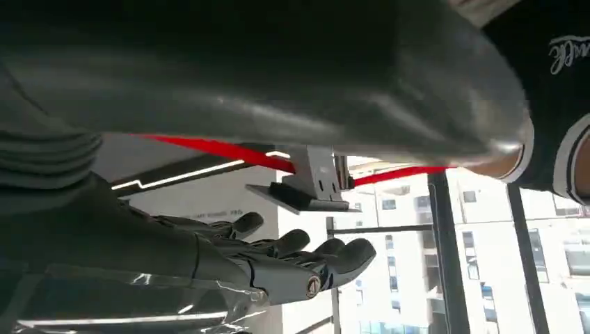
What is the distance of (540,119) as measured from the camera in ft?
1.925

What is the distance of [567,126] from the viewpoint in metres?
0.562

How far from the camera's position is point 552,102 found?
573 mm

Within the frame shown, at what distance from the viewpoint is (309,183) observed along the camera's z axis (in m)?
1.148

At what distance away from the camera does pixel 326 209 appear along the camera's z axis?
112.5 centimetres
